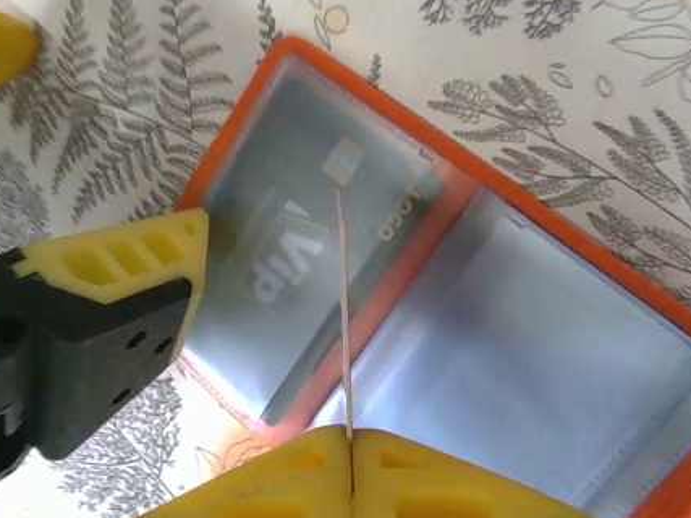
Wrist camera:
**Camera distance of the card holder at pixel (551,334), in m?**
Approx. 0.153 m

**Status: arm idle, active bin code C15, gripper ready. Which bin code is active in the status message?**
Bin code C15

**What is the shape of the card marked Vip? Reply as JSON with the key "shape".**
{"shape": "rectangle"}

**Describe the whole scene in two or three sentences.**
An open card holder with an orange border and clear pockets lies on a pale surface printed with ferns and other plants. One pocket holds a grey card with the word Vip on it, while the other side has no card showing. Yellow gripper parts reach in from the bottom and the left, and a thin pale strip sticks up from the bottom one.

**Distance of the point at (280,25) from the lens, in m?**
Approx. 0.176 m

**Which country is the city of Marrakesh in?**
Marrakesh is in Morocco.

**Could you check which is nearer to the camera, the point at (47,402) or the VIP card at pixel (284,245)?**
The point at (47,402)

